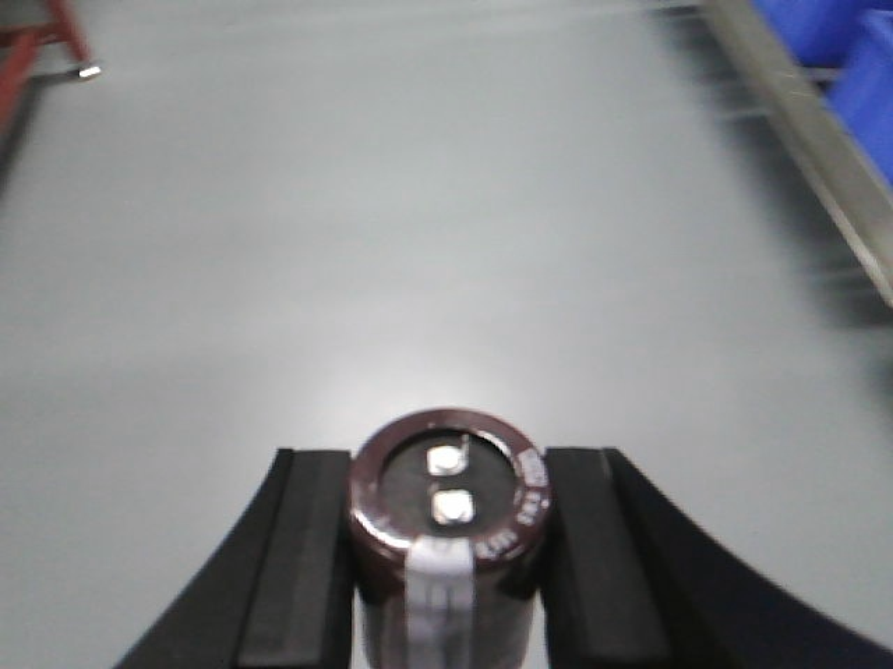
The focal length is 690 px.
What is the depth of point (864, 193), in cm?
108.1
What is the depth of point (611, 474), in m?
0.117
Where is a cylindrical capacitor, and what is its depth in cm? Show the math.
Pixel: (449, 509)
Endpoints: (355, 538), (542, 538)
Size in pixels = 542 − 355 = 187 px
True size ≈ 2.9 cm
Distance = focal length × true size / size in pixels = 690 × 2.9 / 187 = 10.7 cm
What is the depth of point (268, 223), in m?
1.593
